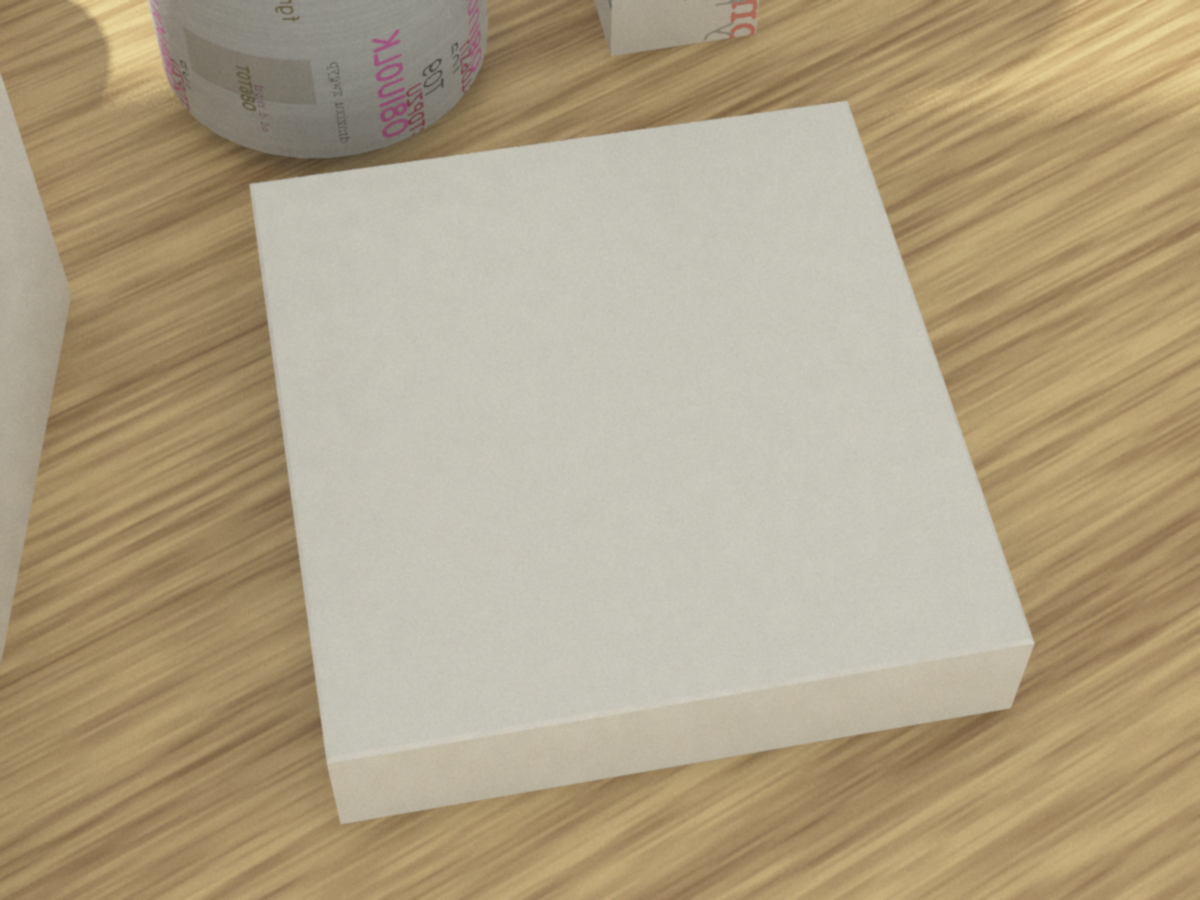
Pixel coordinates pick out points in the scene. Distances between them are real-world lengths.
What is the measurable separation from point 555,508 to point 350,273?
0.235ft

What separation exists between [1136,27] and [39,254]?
266 mm

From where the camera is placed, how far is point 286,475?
1.473ft

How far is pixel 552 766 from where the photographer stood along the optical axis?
402 mm

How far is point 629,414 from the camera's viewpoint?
1.392 ft

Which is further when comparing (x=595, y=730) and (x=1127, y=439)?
(x=1127, y=439)

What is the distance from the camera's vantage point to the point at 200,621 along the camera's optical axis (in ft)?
1.409

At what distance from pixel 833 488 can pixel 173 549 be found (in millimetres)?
135

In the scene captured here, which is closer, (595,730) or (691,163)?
(595,730)

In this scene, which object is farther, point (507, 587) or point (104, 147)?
point (104, 147)

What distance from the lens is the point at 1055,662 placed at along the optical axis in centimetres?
42.6

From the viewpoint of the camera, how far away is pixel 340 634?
396 mm

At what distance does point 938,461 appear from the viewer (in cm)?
41.9

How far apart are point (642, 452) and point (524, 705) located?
0.059 metres

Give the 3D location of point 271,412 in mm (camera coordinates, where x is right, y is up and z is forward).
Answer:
(-70, 8, 458)

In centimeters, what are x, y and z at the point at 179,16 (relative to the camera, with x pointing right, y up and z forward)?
(-9.1, 9.4, 46.7)

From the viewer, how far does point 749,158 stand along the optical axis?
46.2 centimetres

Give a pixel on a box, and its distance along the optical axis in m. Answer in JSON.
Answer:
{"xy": [620, 462], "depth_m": 0.418}
